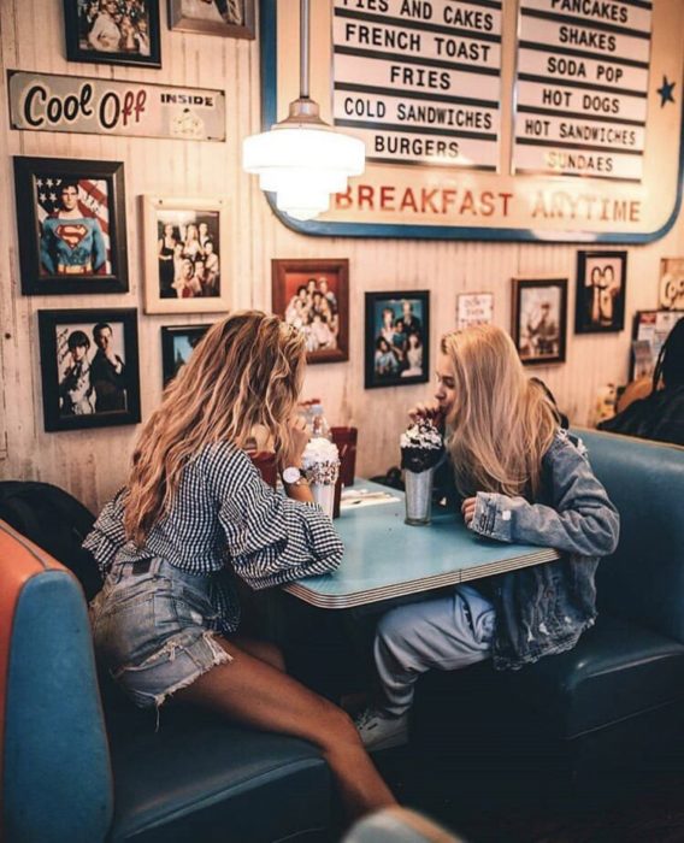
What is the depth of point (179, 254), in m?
2.955
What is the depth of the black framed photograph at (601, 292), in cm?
409.4
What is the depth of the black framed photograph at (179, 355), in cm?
298.6
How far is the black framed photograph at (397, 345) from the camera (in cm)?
350.6
